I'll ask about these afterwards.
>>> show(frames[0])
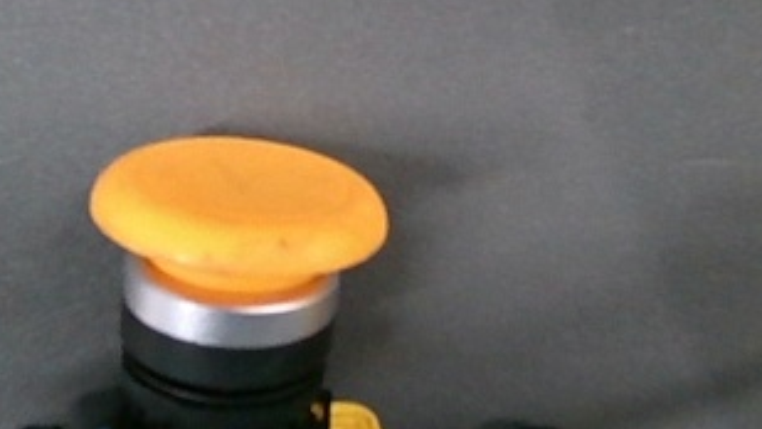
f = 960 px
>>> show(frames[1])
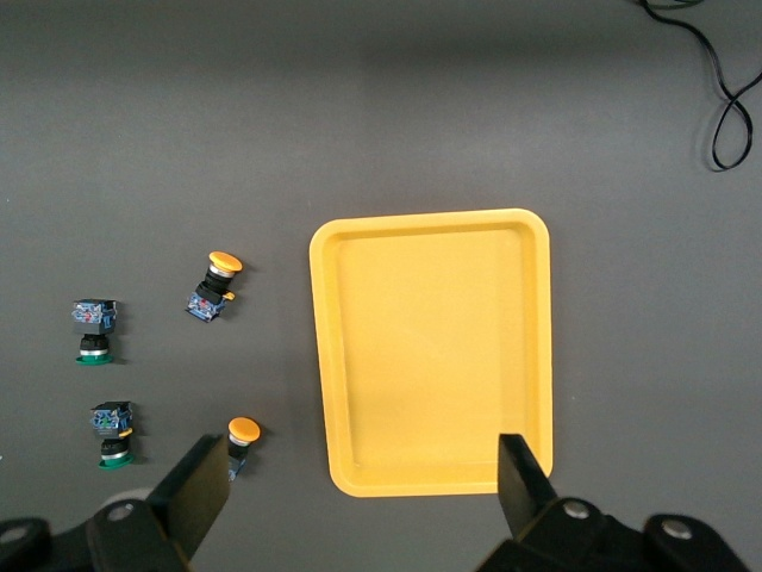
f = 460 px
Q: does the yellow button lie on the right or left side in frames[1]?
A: left
